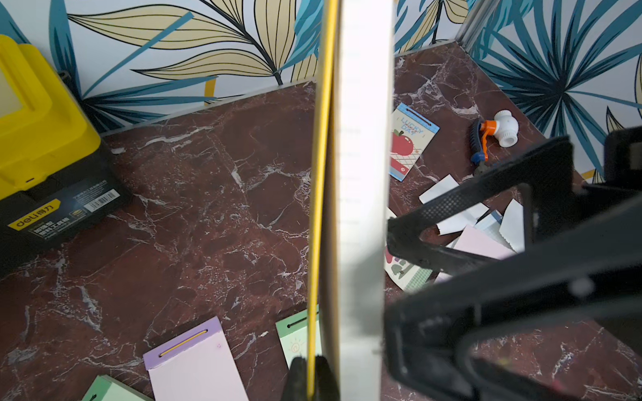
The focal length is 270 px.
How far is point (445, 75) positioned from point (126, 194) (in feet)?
2.318

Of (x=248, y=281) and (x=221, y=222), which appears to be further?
(x=221, y=222)

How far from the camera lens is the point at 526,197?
12.2cm

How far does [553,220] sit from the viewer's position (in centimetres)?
12.0

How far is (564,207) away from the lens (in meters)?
0.118

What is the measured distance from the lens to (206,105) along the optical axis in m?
0.550

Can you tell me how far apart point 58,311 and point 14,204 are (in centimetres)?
14.5

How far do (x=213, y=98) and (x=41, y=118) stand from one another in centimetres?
31.6

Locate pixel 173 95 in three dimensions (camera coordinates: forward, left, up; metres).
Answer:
(0.500, 0.276, 0.182)

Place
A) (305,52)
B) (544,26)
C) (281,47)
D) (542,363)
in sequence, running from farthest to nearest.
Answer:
1. (544,26)
2. (305,52)
3. (281,47)
4. (542,363)

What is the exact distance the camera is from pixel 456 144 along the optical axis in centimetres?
58.1

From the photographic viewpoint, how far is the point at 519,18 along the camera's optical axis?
67.1 centimetres

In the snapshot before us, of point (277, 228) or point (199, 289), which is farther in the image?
point (277, 228)

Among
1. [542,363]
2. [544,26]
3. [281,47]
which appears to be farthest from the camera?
[544,26]

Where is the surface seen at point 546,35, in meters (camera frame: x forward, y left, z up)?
(0.636, -0.490, 0.336)

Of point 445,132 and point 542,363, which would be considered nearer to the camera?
point 542,363

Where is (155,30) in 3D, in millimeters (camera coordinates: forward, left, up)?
(412, 253, 242)

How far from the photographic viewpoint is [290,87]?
58.2cm

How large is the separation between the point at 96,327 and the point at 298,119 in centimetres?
44.7

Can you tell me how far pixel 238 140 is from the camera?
50.3cm

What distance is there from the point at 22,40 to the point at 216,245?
353 mm

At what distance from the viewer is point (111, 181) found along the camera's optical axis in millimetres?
363

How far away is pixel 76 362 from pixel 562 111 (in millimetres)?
985
